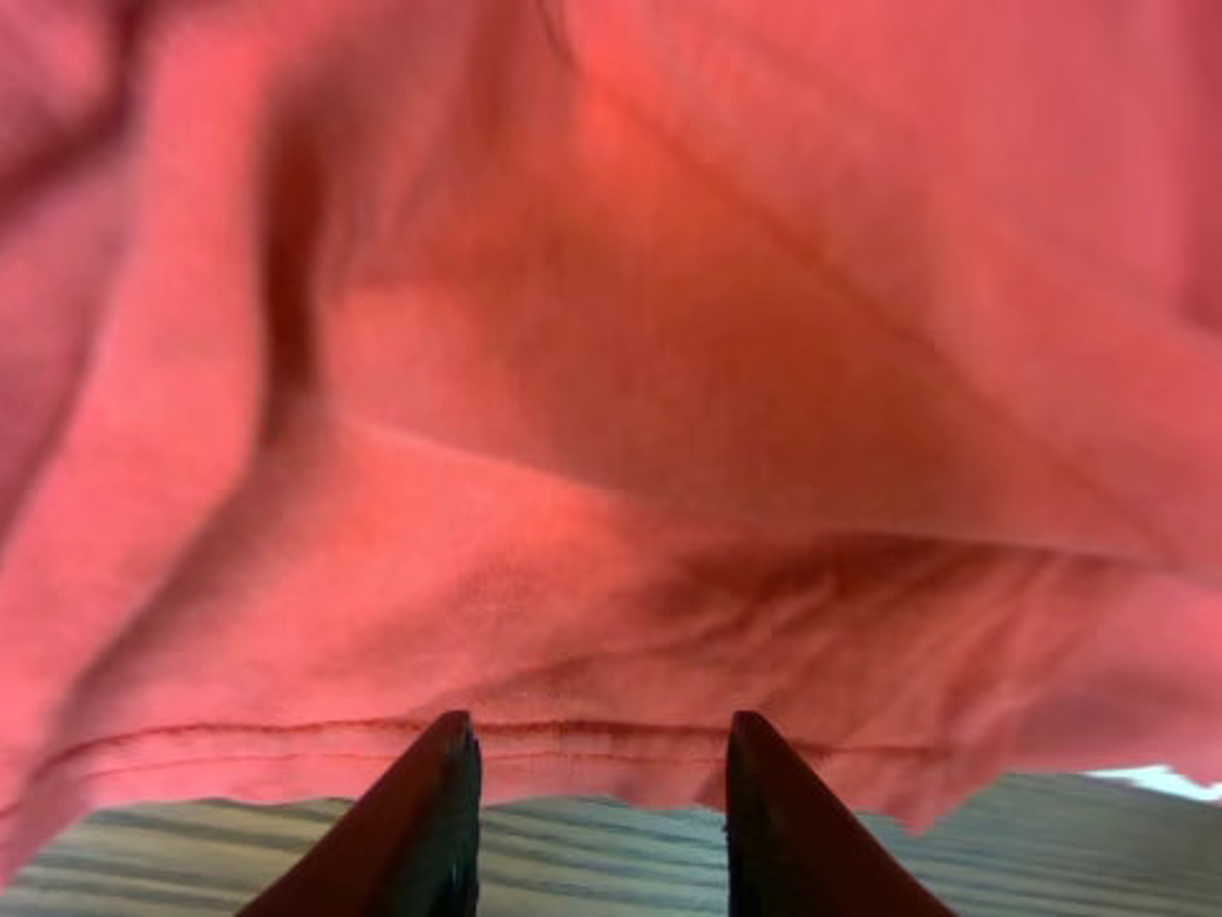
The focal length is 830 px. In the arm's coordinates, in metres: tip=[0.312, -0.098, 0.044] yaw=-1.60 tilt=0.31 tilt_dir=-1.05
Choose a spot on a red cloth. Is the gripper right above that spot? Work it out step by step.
Red cloth: at (599, 370)
Spot straight below the gripper: (526, 570)
Error right in the image ≈ 0.012 m
Error up in the image ≈ 0.035 m
Image right, in the arm's axes = (cos(yaw), sin(yaw)) = (cos(-1.60), sin(-1.60)) = (-0.029, -1.000)
Image up, in the arm's axes = (-sin(yaw), cos(yaw)) = (1.000, -0.029)
Move = error right × image right + error up × image up = 0.012 × (-0.029, -1.000) + 0.035 × (1.000, -0.029) = (0.035, -0.013) m
Target = tip + move = (0.312, -0.098) + (0.035, -0.013) = (0.347, -0.111) m
Length of the move = √(0.035² + (-0.013)²) = 0.037 m
Lined up (within 0.02 m)? 0.037 ≥ 0.02, so no
